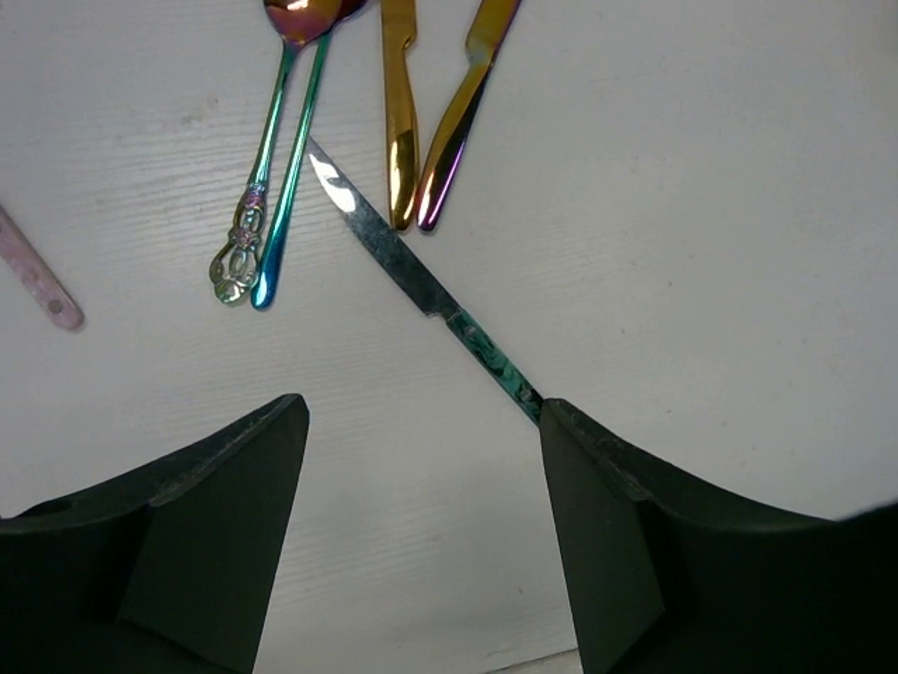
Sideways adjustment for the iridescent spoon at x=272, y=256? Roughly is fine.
Left by 8 cm
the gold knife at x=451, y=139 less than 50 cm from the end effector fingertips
Yes
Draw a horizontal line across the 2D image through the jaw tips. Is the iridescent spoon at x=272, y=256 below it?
No
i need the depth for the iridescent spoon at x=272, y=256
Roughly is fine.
28 cm
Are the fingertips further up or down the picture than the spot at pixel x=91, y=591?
Up
